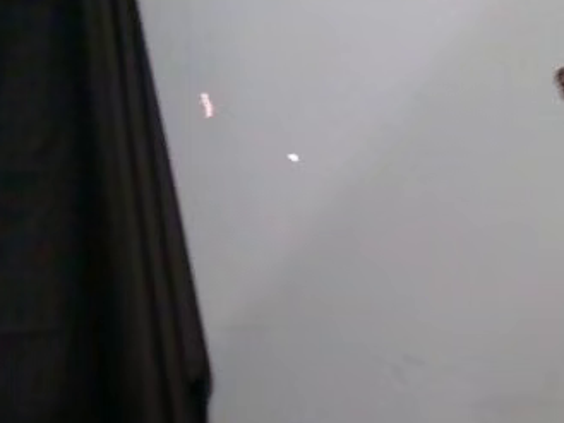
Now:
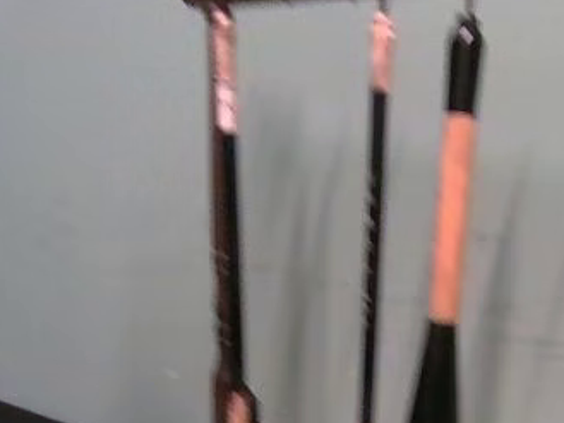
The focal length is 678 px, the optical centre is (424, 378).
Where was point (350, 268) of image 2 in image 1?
out of view
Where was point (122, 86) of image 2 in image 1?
[484, 220]
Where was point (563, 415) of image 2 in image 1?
out of view
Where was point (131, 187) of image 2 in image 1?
[488, 319]
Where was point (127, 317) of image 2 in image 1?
out of view
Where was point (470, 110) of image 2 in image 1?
out of view
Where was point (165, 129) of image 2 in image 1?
[528, 260]
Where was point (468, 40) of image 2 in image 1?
out of view
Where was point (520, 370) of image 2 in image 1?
out of view
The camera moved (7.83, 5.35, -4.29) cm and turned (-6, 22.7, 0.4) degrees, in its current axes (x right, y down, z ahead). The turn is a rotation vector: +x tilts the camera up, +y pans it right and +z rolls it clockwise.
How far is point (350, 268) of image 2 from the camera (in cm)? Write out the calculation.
In image 1: out of view, so can't triangulate
Estimated depth ≈ 45.6 cm
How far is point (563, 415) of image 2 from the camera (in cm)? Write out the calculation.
In image 1: out of view, so can't triangulate
Estimated depth ≈ 41.2 cm
